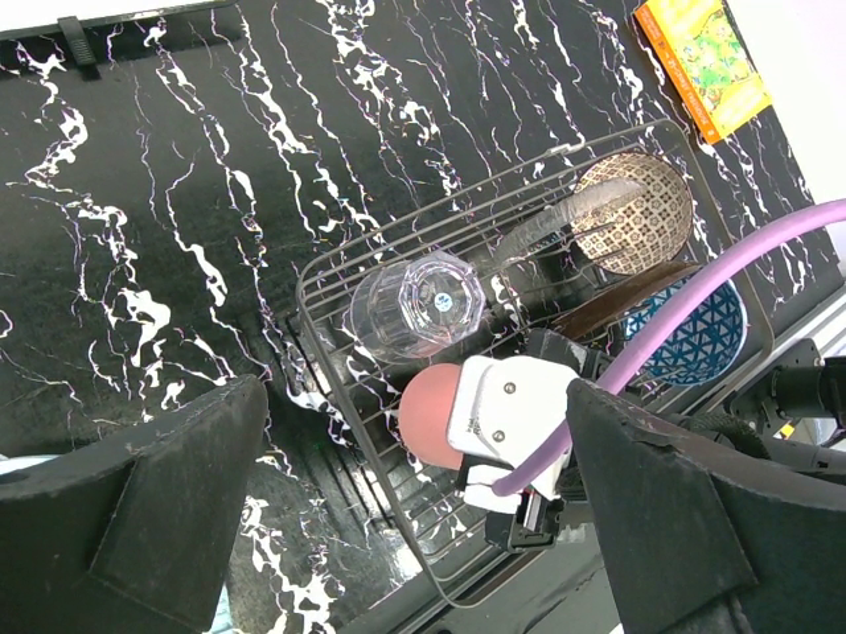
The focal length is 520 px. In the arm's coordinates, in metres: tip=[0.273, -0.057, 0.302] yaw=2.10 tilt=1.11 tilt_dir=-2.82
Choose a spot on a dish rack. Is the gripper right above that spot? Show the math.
Dish rack: at (533, 291)
Where the gripper would land: (281, 411)
Offset right in the picture ≈ 0.242 m
Offset up in the picture ≈ 0.126 m
Picture right, in the arm's axes = (cos(yaw), sin(yaw)) = (cos(2.10), sin(2.10)) = (-0.505, 0.863)
Picture up, in the arm's axes = (-sin(yaw), cos(yaw)) = (-0.863, -0.505)
Move = offset right × picture right + offset up × picture up = 0.242 × (-0.505, 0.863) + 0.126 × (-0.863, -0.505) = (-0.231, 0.145) m
Goal = tip + move = (0.273, -0.057) + (-0.231, 0.145) = (0.042, 0.088) m
Distance to move = √((-0.231)² + 0.145²) = 0.273 m
Lined up (within 0.02 m)? 0.273 ≥ 0.02, so no
